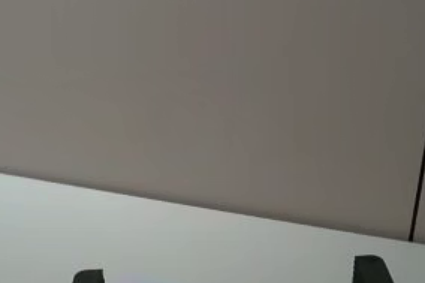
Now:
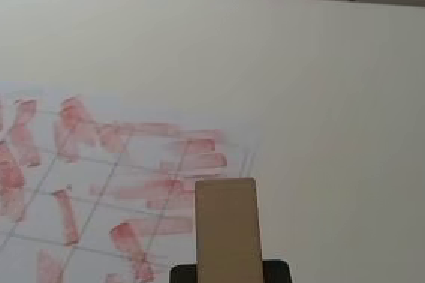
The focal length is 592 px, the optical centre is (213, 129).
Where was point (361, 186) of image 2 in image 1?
out of view
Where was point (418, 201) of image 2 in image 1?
out of view
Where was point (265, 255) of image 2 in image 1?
out of view
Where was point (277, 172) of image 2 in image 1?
out of view
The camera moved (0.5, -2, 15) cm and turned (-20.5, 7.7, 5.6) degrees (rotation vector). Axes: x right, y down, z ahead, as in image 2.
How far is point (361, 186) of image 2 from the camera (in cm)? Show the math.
Match in image 1: out of view, so can't triangulate
Depth ≈ 35.5 cm
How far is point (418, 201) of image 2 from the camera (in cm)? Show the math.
Match in image 1: out of view, so can't triangulate
Depth ≈ 34.7 cm
